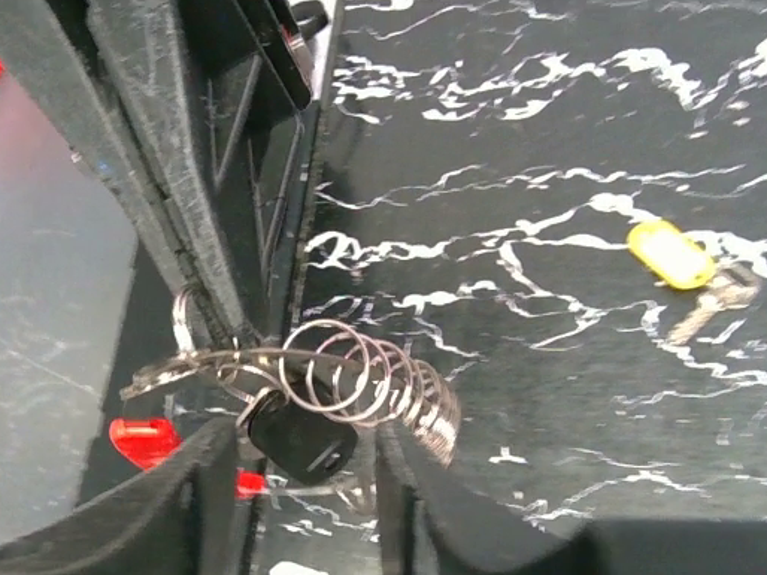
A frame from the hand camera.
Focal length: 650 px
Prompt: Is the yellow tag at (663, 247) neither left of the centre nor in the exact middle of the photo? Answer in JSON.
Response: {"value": "yes"}

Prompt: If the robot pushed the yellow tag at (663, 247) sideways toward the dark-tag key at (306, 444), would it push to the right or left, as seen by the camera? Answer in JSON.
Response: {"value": "left"}

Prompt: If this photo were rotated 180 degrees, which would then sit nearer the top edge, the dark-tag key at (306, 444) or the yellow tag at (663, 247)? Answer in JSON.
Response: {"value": "the dark-tag key"}

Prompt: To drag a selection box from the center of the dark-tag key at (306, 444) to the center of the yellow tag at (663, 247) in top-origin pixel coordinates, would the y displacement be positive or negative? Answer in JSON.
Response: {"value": "negative"}

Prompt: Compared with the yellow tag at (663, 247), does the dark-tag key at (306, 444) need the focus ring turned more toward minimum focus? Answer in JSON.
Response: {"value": "yes"}

